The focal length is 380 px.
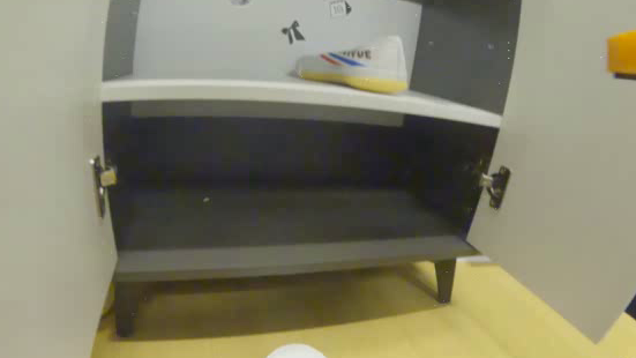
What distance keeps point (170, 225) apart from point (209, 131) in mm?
191

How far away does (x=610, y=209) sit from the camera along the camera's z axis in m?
0.290

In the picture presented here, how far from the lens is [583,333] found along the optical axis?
0.953ft

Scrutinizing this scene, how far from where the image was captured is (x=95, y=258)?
268mm

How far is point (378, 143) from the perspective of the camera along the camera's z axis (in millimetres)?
670

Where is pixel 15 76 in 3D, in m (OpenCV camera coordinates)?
(-0.152, -0.066, 0.134)

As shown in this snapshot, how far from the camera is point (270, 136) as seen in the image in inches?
23.37

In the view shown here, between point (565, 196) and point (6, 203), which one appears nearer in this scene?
point (6, 203)

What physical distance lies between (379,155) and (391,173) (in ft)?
0.171

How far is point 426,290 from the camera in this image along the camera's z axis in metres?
0.541

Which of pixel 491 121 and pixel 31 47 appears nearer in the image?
pixel 31 47

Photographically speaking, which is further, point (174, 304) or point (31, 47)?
point (174, 304)

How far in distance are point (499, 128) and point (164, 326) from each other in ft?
1.717

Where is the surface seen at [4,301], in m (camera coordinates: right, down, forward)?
(-0.152, 0.062, 0.119)

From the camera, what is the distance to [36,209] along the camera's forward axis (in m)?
0.168

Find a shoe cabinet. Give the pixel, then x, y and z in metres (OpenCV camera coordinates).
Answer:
[281,204], at (-0.054, 0.043, 0.535)

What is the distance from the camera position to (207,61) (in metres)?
0.506

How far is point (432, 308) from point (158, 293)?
0.400 metres
